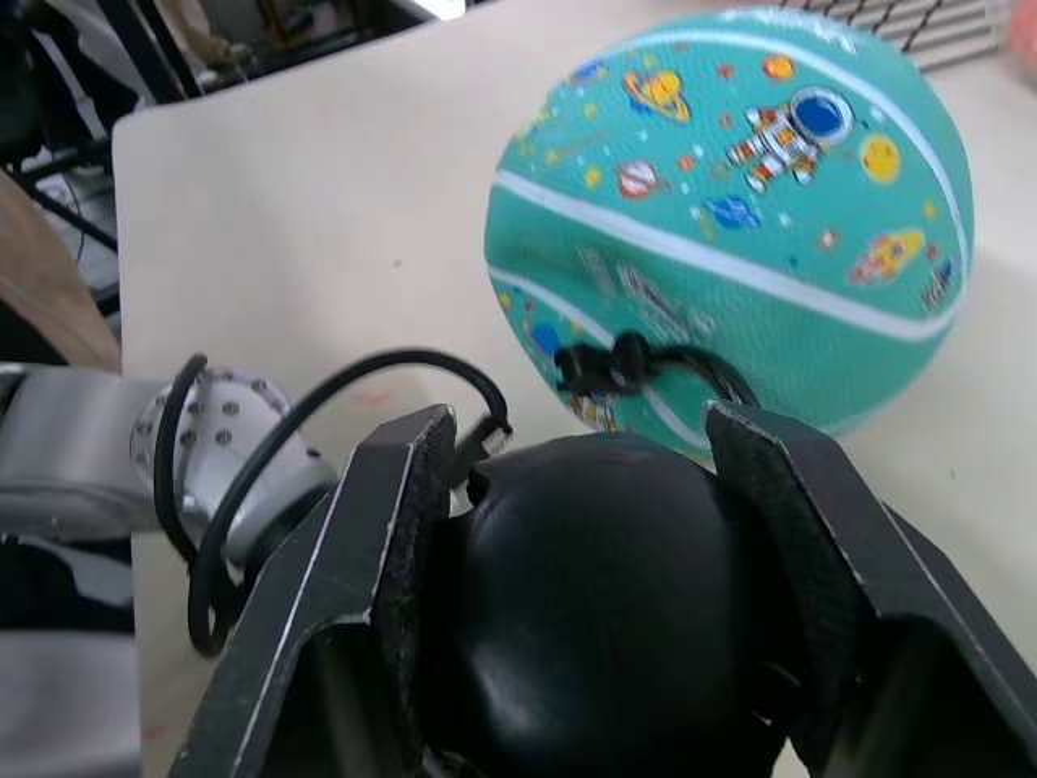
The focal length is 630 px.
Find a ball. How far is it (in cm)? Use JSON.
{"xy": [739, 185], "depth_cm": 16.6}
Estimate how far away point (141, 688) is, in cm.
24.4
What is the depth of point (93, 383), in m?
0.227
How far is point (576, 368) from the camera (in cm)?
20.7
